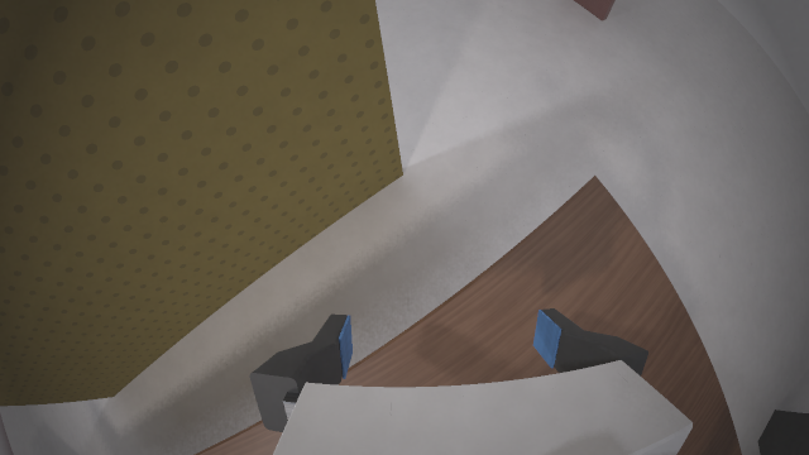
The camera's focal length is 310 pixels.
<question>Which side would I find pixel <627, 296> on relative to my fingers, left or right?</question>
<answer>Right, as far as I can tell.</answer>
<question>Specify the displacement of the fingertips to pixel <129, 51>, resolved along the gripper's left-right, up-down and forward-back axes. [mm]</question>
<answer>Estimate: 304 millimeters to the left, 227 millimeters up and 74 millimeters forward.</answer>
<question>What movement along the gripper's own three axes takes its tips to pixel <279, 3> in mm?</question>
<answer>Estimate: 164 millimeters to the left, 293 millimeters up and 163 millimeters forward.</answer>
